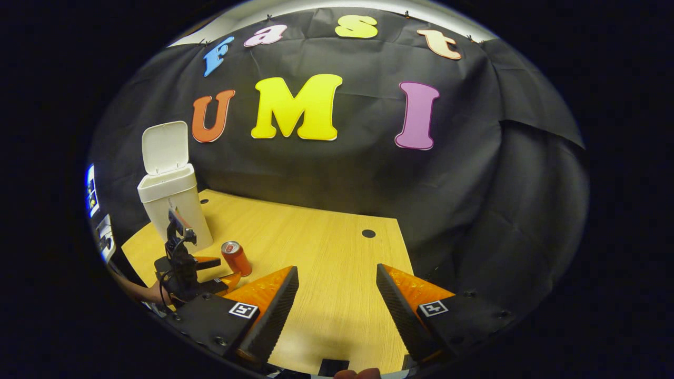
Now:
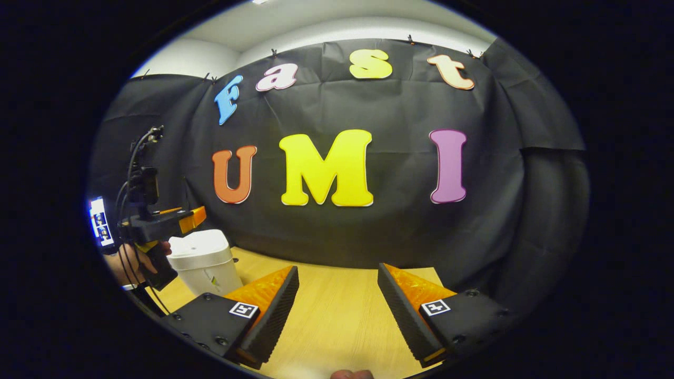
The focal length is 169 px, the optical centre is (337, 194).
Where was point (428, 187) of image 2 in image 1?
[393, 130]
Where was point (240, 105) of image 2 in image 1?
[227, 58]
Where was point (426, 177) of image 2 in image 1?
[392, 120]
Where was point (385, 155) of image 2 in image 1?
[354, 97]
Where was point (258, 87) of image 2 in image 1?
[246, 44]
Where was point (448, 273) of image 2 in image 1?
[409, 228]
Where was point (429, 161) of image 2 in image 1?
[397, 107]
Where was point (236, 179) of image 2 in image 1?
[212, 119]
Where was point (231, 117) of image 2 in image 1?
[216, 69]
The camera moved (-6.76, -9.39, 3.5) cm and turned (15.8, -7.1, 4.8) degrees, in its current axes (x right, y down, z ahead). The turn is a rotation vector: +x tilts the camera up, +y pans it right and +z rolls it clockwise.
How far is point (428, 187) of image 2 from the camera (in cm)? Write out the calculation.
Same point in image 1: (393, 130)
Lens distortion: too large to triangulate
Depth ≈ 53.4 cm
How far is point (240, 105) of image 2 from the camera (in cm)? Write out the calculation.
Same point in image 1: (227, 58)
Lens distortion: too large to triangulate
Depth ≈ 67.4 cm
